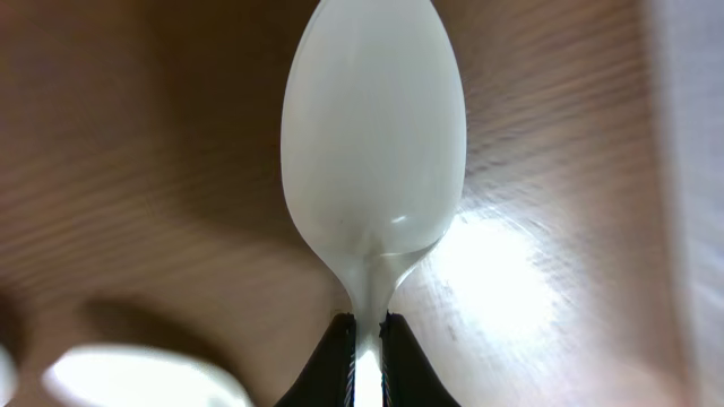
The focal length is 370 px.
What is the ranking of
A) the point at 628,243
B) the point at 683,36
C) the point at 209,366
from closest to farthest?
the point at 683,36
the point at 628,243
the point at 209,366

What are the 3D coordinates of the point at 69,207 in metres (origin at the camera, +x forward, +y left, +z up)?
(0.108, 0.088, -0.001)

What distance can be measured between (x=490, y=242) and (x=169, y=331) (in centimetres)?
11.1

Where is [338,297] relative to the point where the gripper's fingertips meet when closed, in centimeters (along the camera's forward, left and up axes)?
(2.3, 0.7, 0.4)

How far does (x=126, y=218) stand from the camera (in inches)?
4.29

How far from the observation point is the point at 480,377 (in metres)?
0.13

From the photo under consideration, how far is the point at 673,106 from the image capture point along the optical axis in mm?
92

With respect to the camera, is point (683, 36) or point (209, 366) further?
point (209, 366)

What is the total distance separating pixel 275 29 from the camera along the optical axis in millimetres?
88

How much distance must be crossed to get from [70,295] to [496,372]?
0.483 feet

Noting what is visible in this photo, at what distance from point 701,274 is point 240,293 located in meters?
0.14

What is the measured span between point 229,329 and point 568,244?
0.11 metres

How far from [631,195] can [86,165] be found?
0.504ft

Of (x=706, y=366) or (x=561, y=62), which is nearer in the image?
(x=561, y=62)

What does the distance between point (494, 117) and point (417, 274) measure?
0.05 metres

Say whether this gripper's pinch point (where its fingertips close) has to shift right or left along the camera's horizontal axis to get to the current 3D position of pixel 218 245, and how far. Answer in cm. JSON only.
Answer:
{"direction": "left", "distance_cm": 4.3}

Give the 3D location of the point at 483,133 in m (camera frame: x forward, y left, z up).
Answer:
(0.097, -0.031, 0.019)

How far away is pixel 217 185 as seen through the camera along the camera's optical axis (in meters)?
0.10

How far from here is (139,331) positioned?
0.13 m

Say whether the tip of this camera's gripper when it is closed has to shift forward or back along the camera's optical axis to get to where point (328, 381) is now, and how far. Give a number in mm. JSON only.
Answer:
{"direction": "back", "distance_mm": 35}

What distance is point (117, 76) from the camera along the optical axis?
0.305 feet

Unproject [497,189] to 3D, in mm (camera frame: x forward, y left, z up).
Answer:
(102, -37, 4)

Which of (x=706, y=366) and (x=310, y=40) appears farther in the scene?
(x=706, y=366)

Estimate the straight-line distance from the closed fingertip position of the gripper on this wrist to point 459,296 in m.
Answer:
0.04

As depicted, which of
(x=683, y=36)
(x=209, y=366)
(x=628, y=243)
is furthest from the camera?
(x=209, y=366)

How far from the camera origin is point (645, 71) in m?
0.09

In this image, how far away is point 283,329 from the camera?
12.4cm
